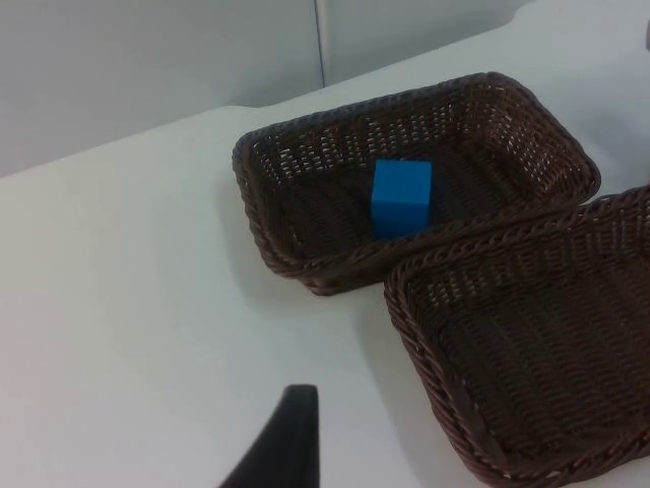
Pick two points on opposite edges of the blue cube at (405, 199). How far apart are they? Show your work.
True size ≈ 4.8 cm
Edges: (371, 197), (428, 201)
Size in pixels = √((428 - 371)² + (201 - 197)²) = 57 px
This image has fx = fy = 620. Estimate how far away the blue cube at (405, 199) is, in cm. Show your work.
Depth = focal length · true size / size in pixels = 620 · 4.8 / 57 = 52.2 cm
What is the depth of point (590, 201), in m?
0.511
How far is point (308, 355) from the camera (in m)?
0.510
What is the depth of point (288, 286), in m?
0.559
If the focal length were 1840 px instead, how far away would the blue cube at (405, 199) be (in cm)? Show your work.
Depth = focal length · true size / size in pixels = 1840 · 4.8 / 57 = 154.9 cm
